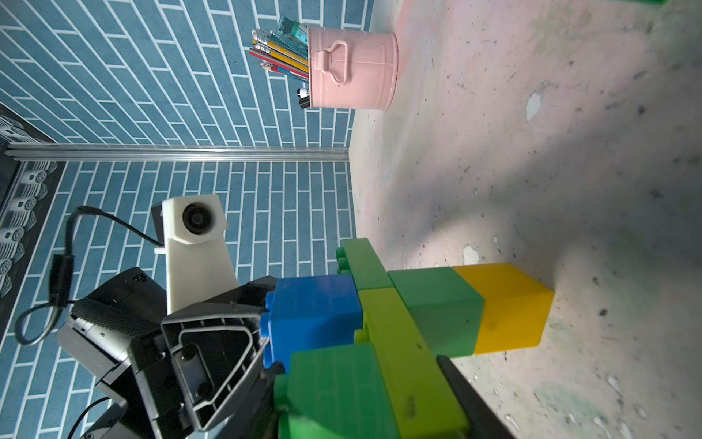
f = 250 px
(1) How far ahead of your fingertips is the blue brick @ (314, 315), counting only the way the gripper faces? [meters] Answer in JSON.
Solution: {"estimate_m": 0.012}
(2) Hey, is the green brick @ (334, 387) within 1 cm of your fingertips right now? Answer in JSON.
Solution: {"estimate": false}
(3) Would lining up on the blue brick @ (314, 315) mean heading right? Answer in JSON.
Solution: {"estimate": false}
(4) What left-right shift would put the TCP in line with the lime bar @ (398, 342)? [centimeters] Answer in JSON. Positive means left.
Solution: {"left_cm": -1.4}
